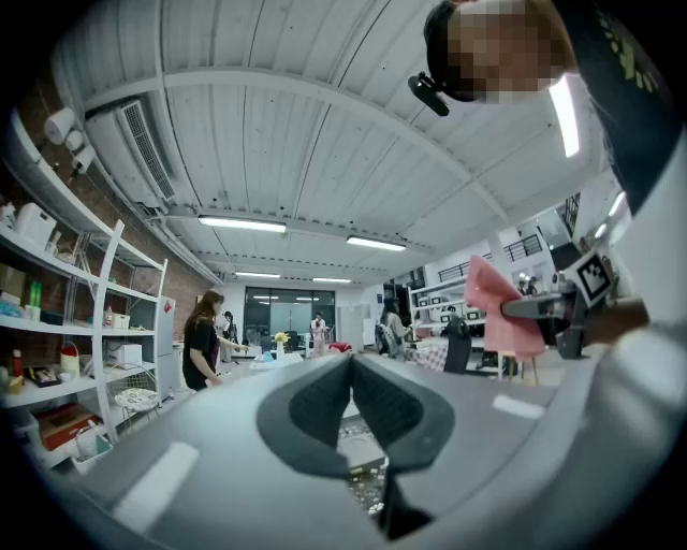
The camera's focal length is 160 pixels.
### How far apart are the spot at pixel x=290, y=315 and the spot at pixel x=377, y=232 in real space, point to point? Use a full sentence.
Measured in 3D, the distance from the spot at pixel x=290, y=315 to the spot at pixel x=377, y=232 is 375.8 centimeters.

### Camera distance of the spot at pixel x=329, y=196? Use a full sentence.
The camera is separated from the spot at pixel x=329, y=196 by 210.0 centimeters.

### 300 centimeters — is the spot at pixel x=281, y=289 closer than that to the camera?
No.

